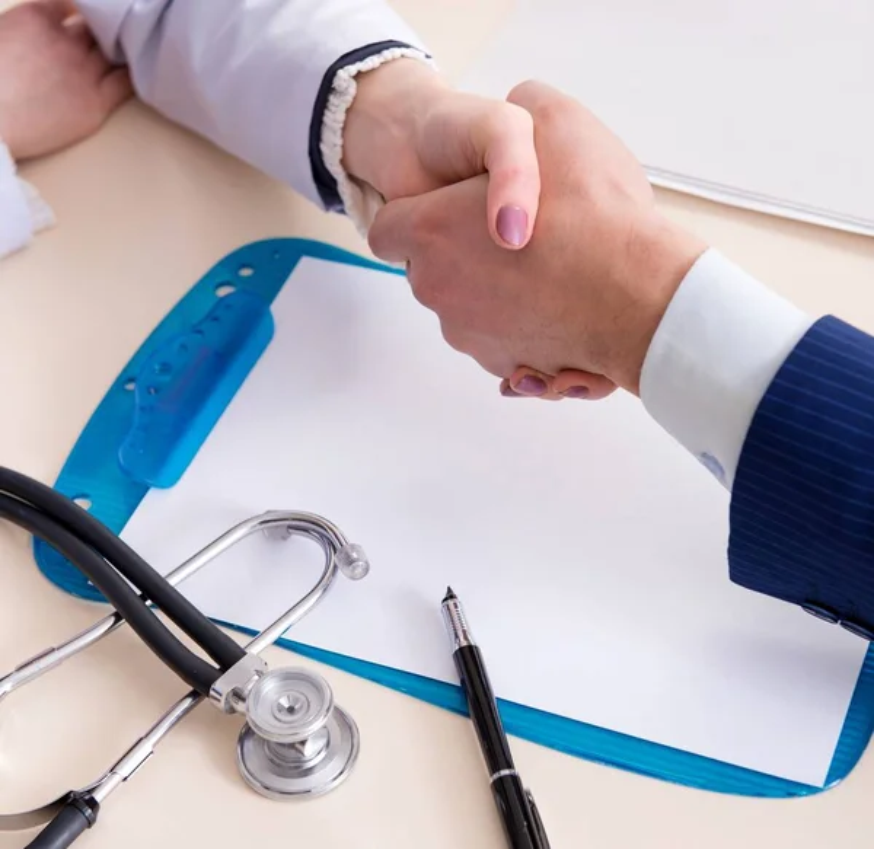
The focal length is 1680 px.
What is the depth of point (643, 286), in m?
0.66
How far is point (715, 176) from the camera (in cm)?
81.3
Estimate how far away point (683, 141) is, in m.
0.83
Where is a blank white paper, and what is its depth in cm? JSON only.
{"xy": [497, 533], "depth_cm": 67.2}
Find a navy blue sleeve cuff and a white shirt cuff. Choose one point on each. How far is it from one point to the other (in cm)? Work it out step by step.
Navy blue sleeve cuff: pixel (319, 117), depth ≈ 77.2 cm
White shirt cuff: pixel (717, 360), depth ≈ 62.4 cm
Gap across the image ≈ 19.7 cm
Depth gap = 77.2 - 62.4 = 14.8 cm
Distance = √(gap across the image² + depth gap²) = √(19.7² + 14.8²) = 24.6 cm
